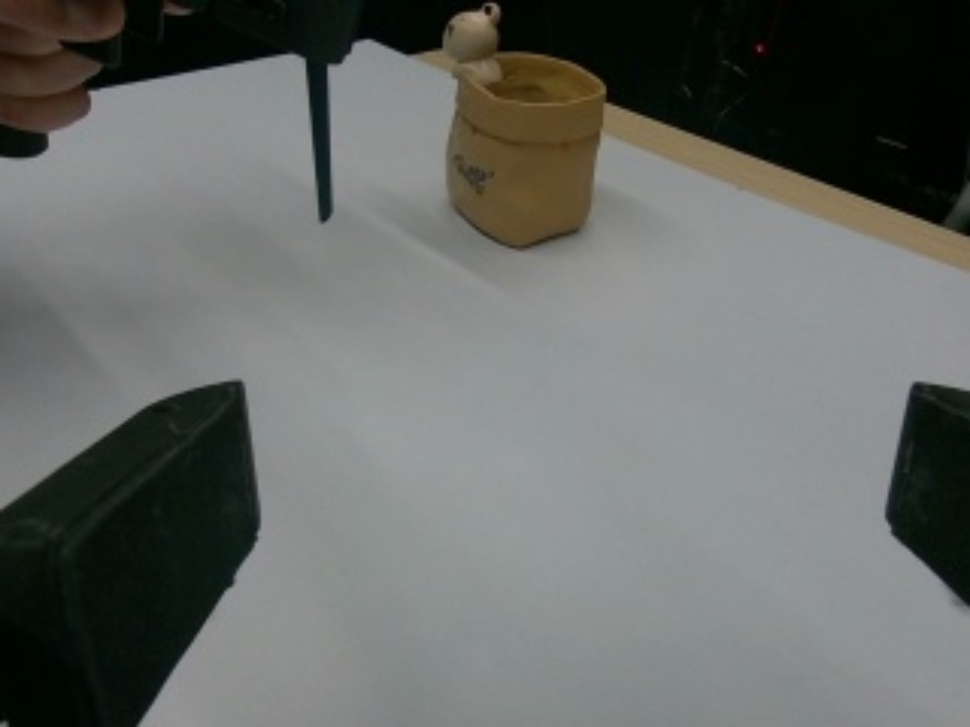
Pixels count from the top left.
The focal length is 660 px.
Prompt: What's the grasp width for the pen holder seen at <531, 116>? I need it in inches.
Response: 3 inches

